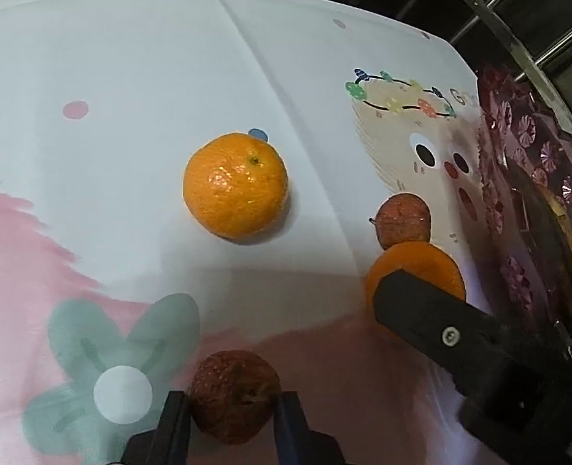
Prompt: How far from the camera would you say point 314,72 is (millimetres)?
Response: Its depth is about 239 mm.

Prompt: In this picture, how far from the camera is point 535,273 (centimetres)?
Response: Roughly 14.3 cm.

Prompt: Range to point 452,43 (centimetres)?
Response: It's 53.3 cm away.

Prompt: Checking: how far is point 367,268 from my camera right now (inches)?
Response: Estimated at 7.2 in.

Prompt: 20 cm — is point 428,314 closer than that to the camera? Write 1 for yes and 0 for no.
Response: 1

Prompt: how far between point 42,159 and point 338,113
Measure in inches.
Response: Around 6.6 in, point to point.

